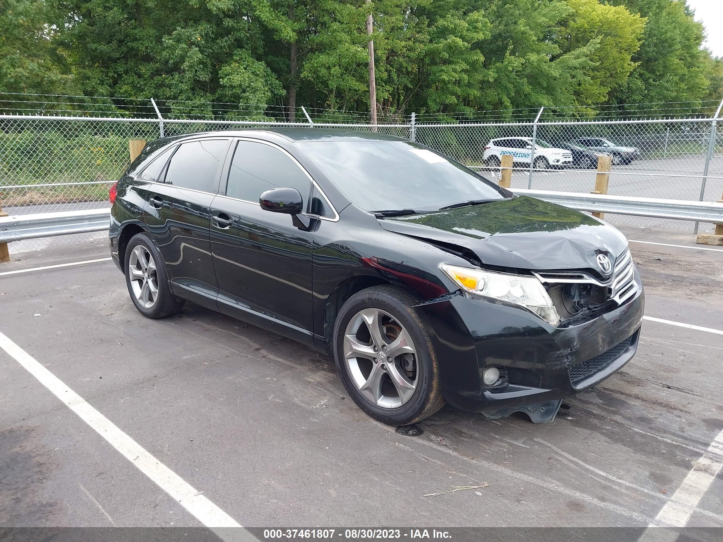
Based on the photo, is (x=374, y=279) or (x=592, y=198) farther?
(x=592, y=198)

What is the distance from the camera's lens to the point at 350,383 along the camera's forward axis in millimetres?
3375

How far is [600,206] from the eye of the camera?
340 inches

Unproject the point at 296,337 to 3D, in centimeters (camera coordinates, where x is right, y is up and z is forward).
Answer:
(-44, -45, 377)

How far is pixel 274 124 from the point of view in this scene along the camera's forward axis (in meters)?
7.95

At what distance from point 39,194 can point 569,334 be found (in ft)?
40.7

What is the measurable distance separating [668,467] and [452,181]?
2355 millimetres

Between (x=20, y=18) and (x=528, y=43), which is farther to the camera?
(x=528, y=43)

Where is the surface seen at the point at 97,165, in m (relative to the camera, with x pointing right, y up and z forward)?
(-6.38, 2.54, 13.42)

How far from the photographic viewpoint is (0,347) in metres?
4.55

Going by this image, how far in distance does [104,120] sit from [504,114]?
2610 centimetres

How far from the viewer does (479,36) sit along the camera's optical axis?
28.7 metres

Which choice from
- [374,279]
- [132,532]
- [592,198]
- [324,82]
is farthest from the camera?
[324,82]

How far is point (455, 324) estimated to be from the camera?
281cm

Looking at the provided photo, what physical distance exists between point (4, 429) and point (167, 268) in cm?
187

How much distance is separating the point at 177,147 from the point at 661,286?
5270 millimetres

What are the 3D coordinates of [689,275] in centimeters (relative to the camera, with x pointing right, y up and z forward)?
(389, -5, 657)

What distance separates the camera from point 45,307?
5.58m

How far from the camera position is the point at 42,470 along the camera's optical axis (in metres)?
2.88

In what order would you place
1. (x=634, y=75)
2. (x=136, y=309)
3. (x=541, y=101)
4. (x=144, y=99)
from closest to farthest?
(x=136, y=309)
(x=144, y=99)
(x=541, y=101)
(x=634, y=75)

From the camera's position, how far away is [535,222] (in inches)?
134

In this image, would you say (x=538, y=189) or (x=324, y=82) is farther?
(x=324, y=82)

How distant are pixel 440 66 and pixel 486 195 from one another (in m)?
26.8
